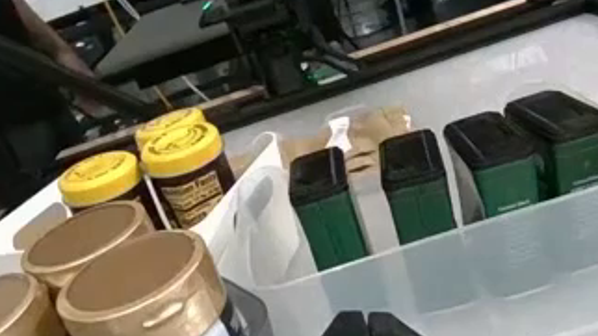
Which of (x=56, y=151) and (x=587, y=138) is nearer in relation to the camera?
(x=587, y=138)

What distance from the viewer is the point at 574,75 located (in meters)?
0.570

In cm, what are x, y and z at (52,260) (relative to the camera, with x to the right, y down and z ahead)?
(-10.6, 4.0, 26.0)

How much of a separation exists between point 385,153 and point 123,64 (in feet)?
3.008

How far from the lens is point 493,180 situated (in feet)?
0.934

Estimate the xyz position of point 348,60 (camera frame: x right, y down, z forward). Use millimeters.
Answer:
(61, -130, 763)

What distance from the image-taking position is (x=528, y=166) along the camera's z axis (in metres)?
0.282

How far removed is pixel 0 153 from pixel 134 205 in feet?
1.774

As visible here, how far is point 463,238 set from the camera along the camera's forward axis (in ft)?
0.800

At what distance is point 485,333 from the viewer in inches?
10.66

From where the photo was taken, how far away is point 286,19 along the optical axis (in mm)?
703

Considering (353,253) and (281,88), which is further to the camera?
(281,88)

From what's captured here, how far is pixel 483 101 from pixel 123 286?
0.447 metres

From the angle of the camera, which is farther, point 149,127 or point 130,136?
point 130,136

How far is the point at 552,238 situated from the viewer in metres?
0.248

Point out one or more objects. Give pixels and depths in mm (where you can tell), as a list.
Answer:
- clear tray (582, 251)
- tan jars (80, 299): 221 mm

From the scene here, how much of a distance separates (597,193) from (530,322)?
69 millimetres

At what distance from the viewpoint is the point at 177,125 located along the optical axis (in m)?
0.397
